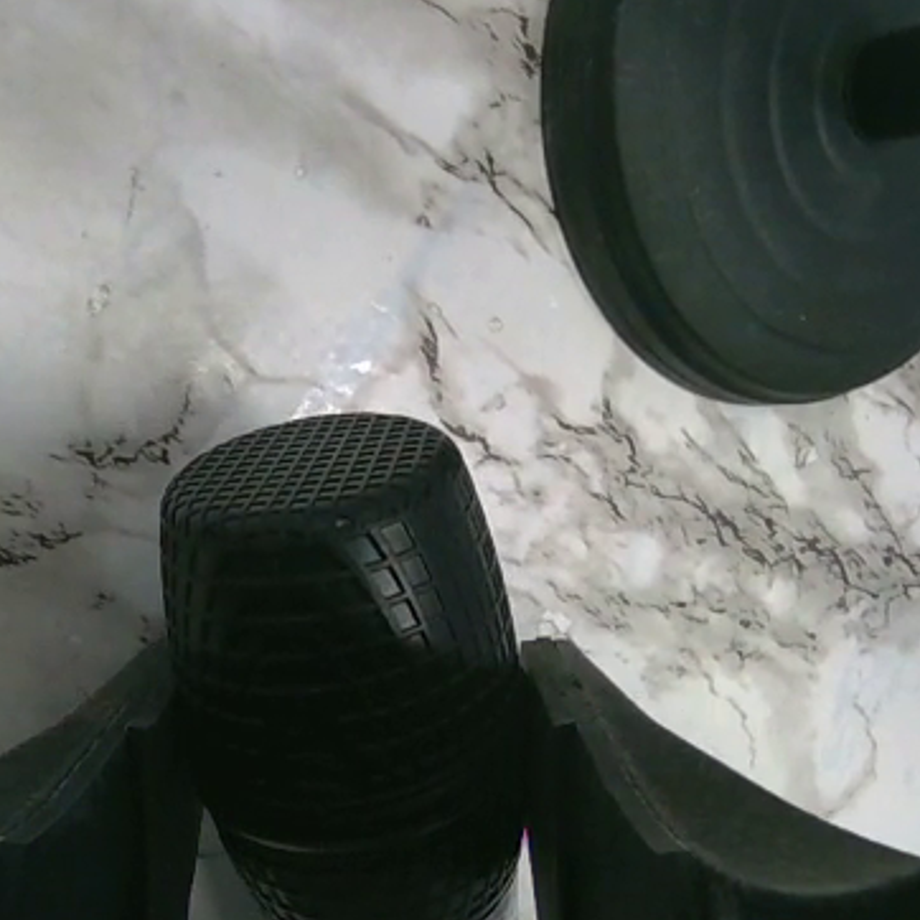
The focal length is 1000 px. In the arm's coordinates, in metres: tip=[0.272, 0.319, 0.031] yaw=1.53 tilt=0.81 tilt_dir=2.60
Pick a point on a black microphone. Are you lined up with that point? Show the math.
Black microphone: at (354, 702)
Going straight down, the gripper lands at: (367, 663)
Offset right in the image ≈ -0.016 m
Offset up in the image ≈ 0.007 m (as if seen from straight overhead; perspective puts the point's pixel below the landing spot)
Image right, in the arm's axes = (cos(yaw), sin(yaw)) = (cos(1.53), sin(1.53)) = (0.041, 0.999)
Image up, in the arm's axes = (-sin(yaw), cos(yaw)) = (-0.999, 0.041)
Move = offset right · image right + offset up · image up = -0.016 · (0.041, 0.999) + 0.007 · (-0.999, 0.041) = (-0.008, -0.016) m
Goal = tip + move = (0.272, 0.319) + (-0.008, -0.016) = (0.264, 0.303) m
Length of the move = √((-0.008)² + (-0.016)²) = 0.018 m
Lined up (within 0.02 m)? 0.018 < 0.02, so yes
